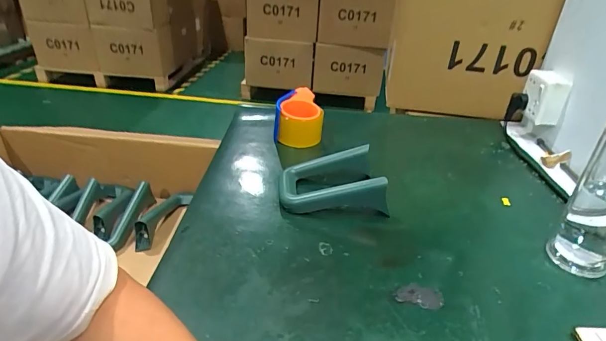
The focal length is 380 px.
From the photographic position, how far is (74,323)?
11.74 inches

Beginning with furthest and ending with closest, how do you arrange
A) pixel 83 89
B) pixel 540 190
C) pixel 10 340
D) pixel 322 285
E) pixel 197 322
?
pixel 83 89 > pixel 540 190 > pixel 322 285 > pixel 197 322 > pixel 10 340

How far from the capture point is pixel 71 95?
2.481m

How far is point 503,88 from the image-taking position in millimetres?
901

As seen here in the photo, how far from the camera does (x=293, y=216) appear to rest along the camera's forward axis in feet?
1.816

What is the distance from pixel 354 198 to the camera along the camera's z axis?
55.2cm

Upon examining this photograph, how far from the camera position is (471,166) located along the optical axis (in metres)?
0.719

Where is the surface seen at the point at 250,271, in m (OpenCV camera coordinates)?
(-0.064, 0.123, 0.460)

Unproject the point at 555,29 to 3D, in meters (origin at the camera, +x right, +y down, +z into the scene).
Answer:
(0.521, -0.291, 0.780)

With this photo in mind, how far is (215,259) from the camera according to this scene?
47.6 cm

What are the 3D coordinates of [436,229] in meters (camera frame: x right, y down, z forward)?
(0.196, 0.087, 0.558)

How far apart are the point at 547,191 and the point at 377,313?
0.406 m

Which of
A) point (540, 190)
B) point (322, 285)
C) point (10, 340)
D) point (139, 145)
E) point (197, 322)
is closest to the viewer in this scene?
point (10, 340)

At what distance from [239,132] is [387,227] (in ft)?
1.251

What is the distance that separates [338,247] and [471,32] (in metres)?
0.597

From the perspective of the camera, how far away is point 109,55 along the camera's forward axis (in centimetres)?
248.8

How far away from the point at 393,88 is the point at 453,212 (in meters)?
0.494

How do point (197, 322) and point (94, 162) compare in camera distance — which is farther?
point (94, 162)

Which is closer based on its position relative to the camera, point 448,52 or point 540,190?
point 540,190

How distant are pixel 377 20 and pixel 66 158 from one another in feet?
7.048

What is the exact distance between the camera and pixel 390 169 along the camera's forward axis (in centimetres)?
67.8

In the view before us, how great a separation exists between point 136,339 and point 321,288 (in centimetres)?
20.8

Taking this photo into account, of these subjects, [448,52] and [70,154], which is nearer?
[70,154]
